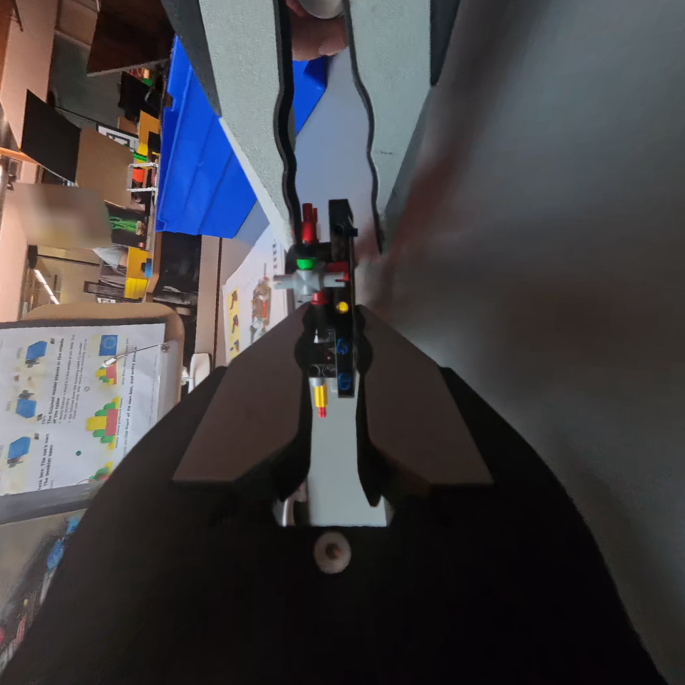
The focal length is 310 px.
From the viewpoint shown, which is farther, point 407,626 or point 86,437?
point 86,437

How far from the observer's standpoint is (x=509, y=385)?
12.5cm

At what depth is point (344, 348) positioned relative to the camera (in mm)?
133

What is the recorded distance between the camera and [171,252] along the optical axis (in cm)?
185.3

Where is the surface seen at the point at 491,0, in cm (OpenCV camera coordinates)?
(6.9, -15.8, 14.1)

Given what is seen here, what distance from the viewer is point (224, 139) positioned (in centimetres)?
29.3

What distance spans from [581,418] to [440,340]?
0.204ft

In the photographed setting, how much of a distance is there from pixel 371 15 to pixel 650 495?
0.166 m

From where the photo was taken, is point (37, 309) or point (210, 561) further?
point (37, 309)

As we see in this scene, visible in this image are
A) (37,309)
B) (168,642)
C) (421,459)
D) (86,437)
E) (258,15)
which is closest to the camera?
(168,642)

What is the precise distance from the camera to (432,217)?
160 mm

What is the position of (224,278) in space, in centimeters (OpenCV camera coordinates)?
(-18.8, -10.3, 49.2)

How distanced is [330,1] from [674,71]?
0.389 ft

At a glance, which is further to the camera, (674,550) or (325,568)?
(674,550)

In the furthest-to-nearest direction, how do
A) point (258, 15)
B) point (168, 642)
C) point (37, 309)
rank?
point (37, 309) > point (258, 15) > point (168, 642)

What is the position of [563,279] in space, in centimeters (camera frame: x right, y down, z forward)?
(7.9, -2.3, 11.2)

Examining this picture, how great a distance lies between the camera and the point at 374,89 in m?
0.104

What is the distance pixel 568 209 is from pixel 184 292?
2.425 m

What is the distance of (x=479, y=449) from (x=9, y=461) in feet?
1.952

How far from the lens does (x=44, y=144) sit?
132.1cm

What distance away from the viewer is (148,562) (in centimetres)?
5.2

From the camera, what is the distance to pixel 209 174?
0.332 metres

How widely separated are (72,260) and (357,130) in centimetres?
635.6
